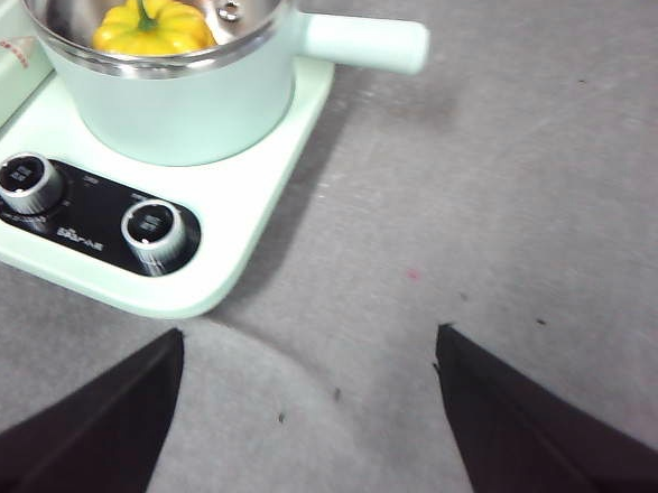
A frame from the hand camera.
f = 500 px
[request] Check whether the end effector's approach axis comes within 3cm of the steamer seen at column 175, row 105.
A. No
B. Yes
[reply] A.
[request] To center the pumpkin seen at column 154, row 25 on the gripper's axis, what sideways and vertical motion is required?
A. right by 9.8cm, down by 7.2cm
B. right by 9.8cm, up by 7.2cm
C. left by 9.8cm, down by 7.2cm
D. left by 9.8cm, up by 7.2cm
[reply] D.
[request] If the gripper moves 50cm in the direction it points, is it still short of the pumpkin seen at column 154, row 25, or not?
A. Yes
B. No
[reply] B.
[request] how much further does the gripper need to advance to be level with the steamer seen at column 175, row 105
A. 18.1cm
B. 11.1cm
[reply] A.
